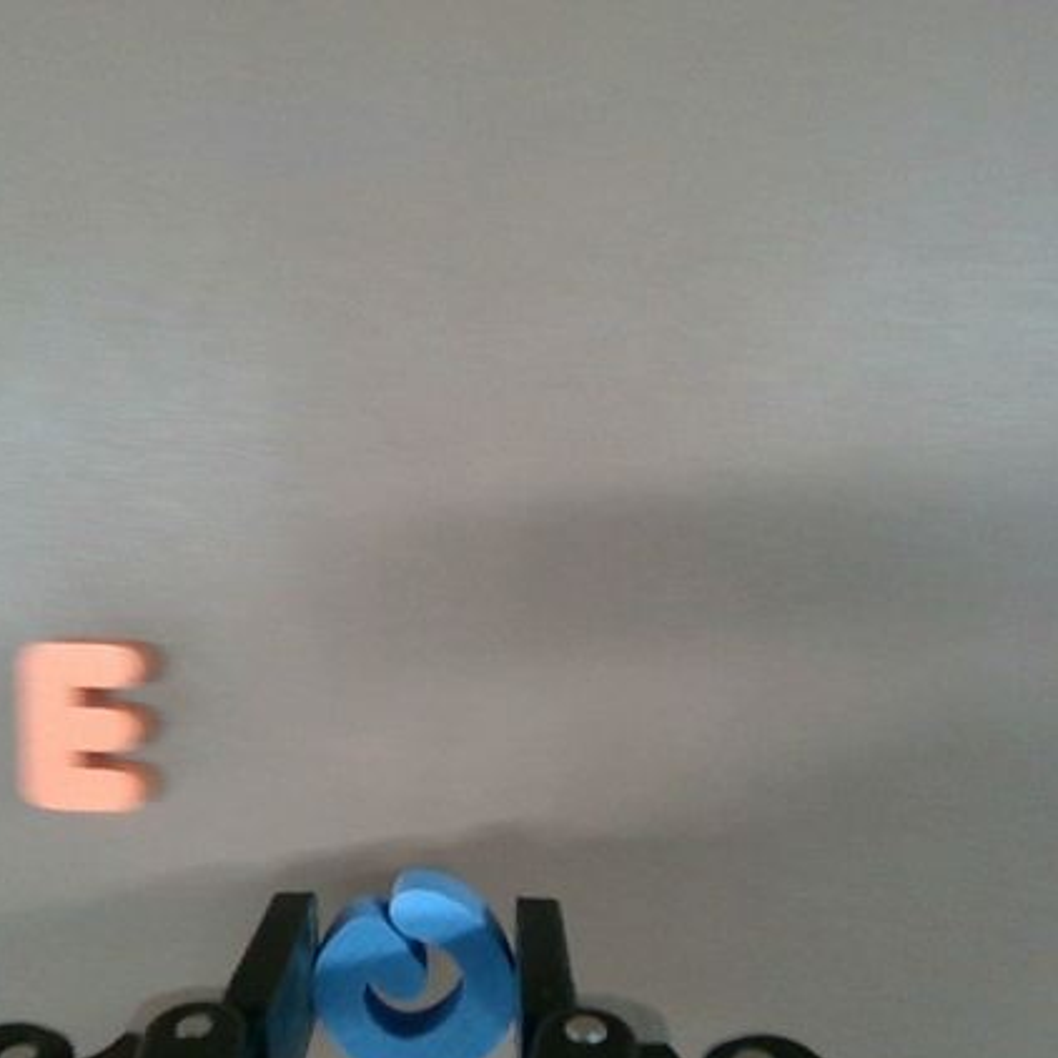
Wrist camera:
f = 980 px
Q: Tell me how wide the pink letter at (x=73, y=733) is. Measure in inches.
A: 0.9 inches or so.
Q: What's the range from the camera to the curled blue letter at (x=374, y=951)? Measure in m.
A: 0.150 meters.
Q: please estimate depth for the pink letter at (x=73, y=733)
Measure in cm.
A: 17.8 centimeters.
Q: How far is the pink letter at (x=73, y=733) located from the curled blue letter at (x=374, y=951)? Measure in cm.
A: Straight line: 7.2 centimeters.
